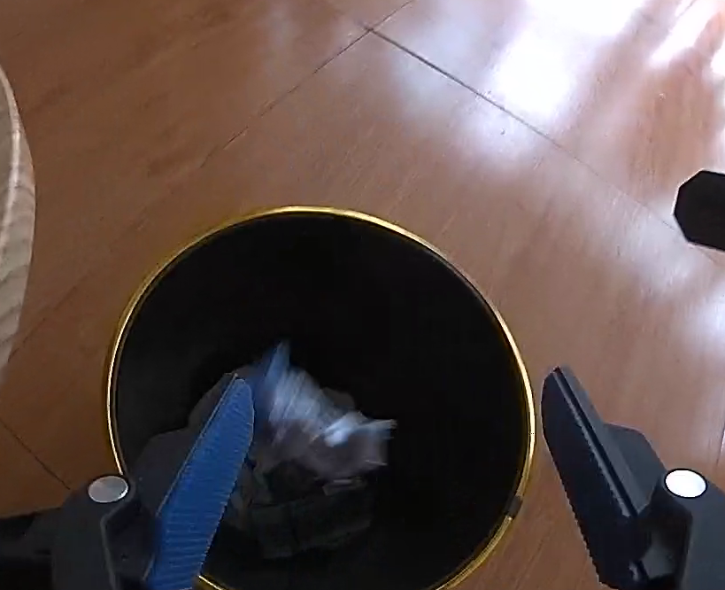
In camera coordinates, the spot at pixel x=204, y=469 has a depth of 9 centimeters.
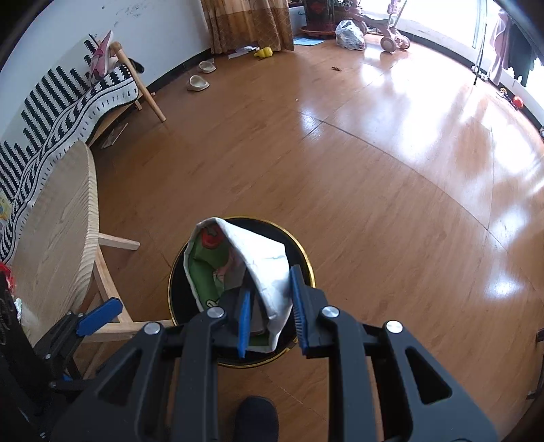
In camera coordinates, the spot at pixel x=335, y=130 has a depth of 75 centimeters.
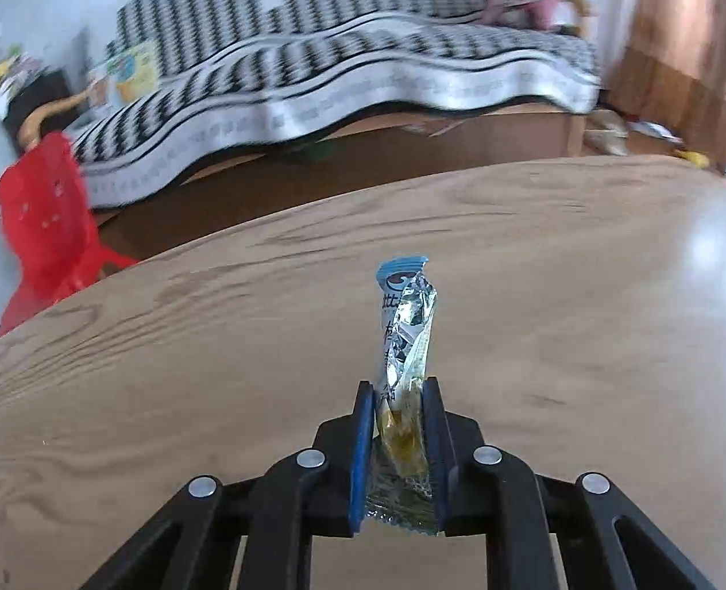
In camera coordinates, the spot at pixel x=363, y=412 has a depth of 10 centimeters.
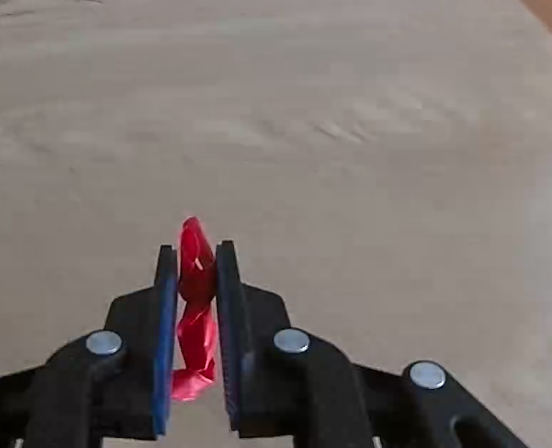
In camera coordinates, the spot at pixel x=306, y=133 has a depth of 25 centimeters.
